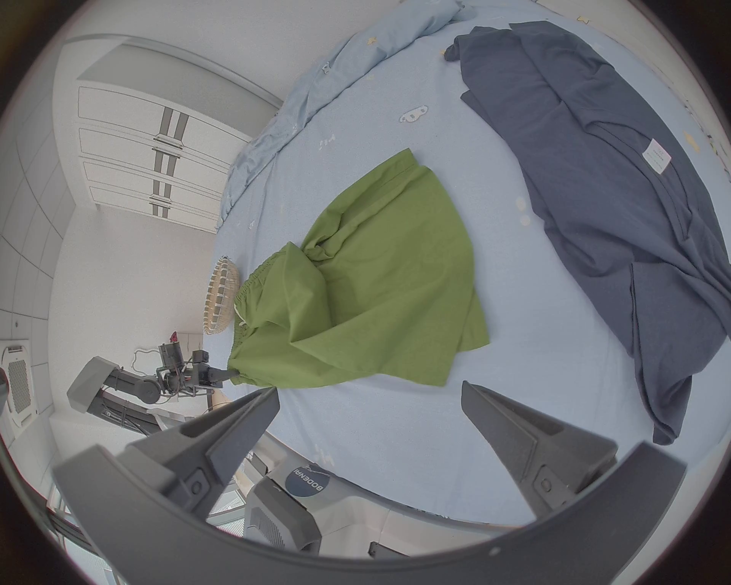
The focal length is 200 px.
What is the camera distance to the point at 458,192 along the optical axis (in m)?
0.196

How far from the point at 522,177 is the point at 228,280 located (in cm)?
67.1

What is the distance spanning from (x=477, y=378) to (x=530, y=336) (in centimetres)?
6.2

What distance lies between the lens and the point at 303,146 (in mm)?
476

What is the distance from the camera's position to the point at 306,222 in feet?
1.243

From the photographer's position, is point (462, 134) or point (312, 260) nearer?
point (462, 134)

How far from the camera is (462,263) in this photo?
18.1 centimetres

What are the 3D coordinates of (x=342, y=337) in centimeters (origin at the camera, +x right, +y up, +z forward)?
(-2.3, -4.7, 20.2)

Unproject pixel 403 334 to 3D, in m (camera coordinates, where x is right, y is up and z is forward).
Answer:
(0.039, -0.042, 0.198)

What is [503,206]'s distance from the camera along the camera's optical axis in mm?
164

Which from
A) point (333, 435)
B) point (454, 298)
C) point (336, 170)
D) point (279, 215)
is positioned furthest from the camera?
point (279, 215)

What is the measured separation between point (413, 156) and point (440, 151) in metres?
0.037

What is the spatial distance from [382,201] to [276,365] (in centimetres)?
29.2

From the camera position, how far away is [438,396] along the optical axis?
0.591ft

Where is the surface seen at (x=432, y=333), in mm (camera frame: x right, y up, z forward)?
(67, -40, 188)

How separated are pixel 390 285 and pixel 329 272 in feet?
0.362

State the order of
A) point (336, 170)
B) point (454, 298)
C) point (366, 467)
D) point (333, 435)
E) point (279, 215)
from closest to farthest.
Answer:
point (454, 298) < point (366, 467) < point (333, 435) < point (336, 170) < point (279, 215)

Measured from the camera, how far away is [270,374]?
1.015 feet

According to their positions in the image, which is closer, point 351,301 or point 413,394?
point 413,394

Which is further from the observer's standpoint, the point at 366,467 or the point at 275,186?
the point at 275,186

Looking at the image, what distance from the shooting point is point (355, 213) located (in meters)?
0.274

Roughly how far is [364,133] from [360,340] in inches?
14.64

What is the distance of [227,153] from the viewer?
1.051 m
